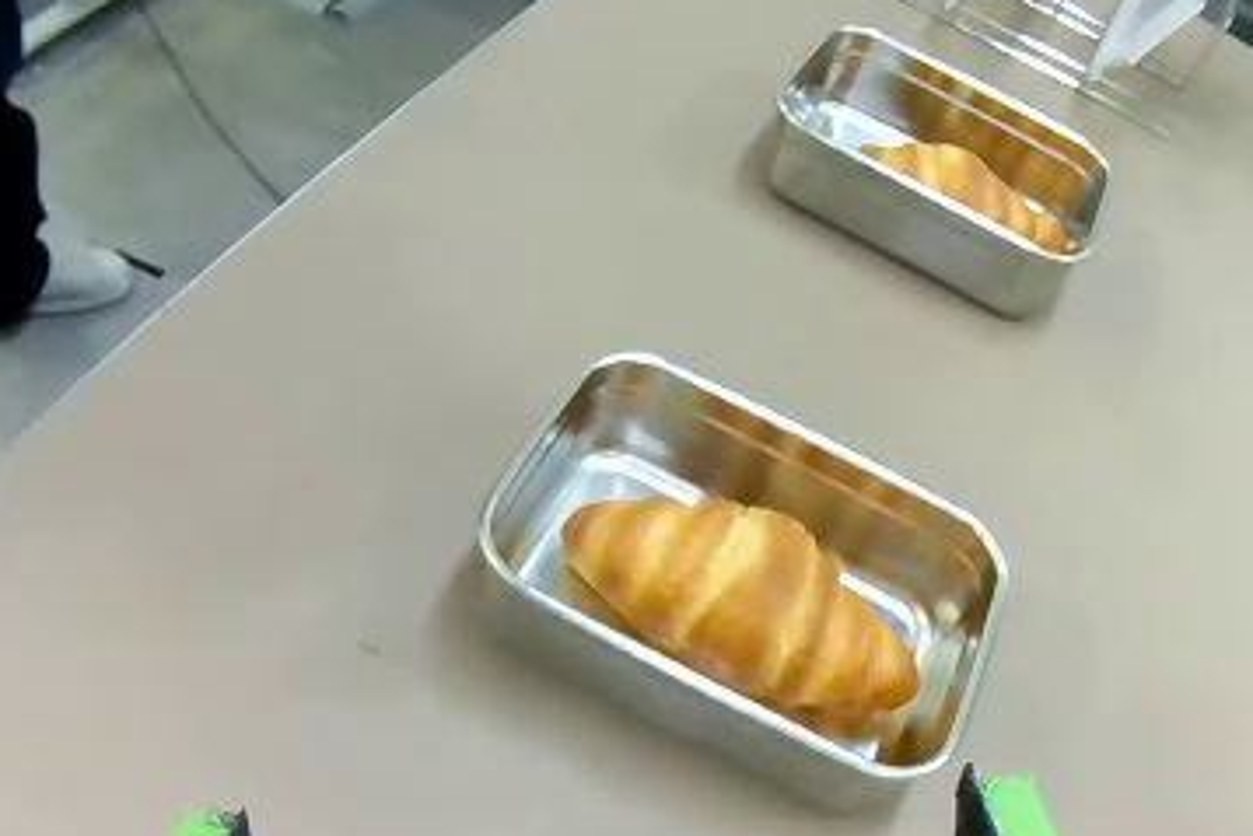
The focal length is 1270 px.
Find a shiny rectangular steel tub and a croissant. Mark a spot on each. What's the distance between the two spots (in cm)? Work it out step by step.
Shiny rectangular steel tub: at (638, 431), depth ≈ 50.7 cm
Croissant: at (715, 582), depth ≈ 45.7 cm
Difference across the image ≈ 6.1 cm
Depth difference = 50.7 − 45.7 = 5.0 cm
Distance = √(difference across the image² + depth difference²) = √(6.1² + 5.0²) = 7.9 cm
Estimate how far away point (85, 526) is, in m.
0.462
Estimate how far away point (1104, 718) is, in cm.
50.1
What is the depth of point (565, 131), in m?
0.667
